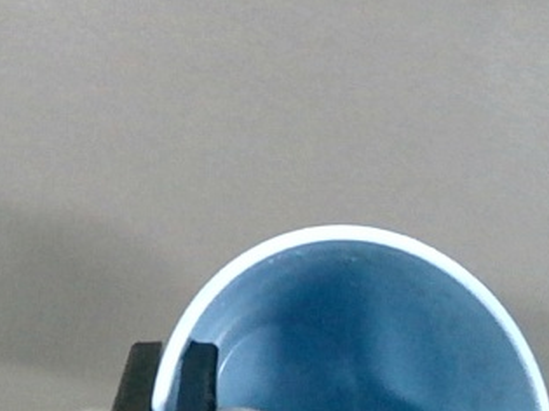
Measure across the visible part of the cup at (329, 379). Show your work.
Actual size ~ 7.8 cm
Edges: (160, 376), (543, 384)
Size in pixels = sqrt((543 - 160)**2 + (384 - 376)**2) = 383 px
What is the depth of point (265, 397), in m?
0.220
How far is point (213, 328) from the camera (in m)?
0.183
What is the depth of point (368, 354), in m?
0.199
